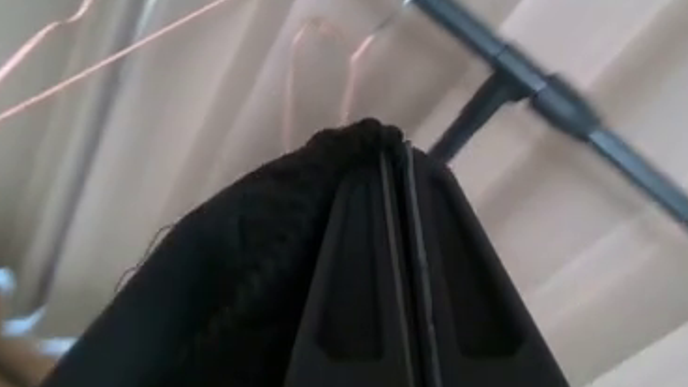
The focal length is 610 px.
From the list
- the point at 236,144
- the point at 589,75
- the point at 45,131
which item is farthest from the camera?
the point at 45,131

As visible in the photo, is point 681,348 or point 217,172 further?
point 217,172

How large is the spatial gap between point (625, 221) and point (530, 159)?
0.431ft

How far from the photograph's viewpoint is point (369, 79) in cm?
76.1

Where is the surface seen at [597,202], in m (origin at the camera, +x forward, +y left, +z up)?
(0.693, -0.293, -0.011)

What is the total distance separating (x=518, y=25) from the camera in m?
0.62

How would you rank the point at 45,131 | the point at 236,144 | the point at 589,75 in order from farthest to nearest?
the point at 45,131, the point at 236,144, the point at 589,75

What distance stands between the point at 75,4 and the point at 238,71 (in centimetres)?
30.6

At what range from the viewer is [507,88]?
428mm

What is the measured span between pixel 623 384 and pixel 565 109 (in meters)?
0.53

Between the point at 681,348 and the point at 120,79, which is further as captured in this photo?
the point at 120,79

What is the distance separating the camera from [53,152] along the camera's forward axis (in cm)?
109.9

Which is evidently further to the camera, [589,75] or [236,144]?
[236,144]

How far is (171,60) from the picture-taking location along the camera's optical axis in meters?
0.87

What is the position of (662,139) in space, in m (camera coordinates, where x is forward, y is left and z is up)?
(0.637, -0.341, 0.058)

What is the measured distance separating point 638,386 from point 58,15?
0.99 metres

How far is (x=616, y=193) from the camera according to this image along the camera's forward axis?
676 mm

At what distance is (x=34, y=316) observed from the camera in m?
1.35

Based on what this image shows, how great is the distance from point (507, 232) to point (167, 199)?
58.1 centimetres

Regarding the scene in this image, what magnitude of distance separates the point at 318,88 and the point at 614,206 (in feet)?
1.28

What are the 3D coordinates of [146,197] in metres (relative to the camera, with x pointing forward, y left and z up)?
(1.055, 0.340, -0.007)

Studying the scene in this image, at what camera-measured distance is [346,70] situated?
76.4 centimetres

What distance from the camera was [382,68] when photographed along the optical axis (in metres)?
0.75
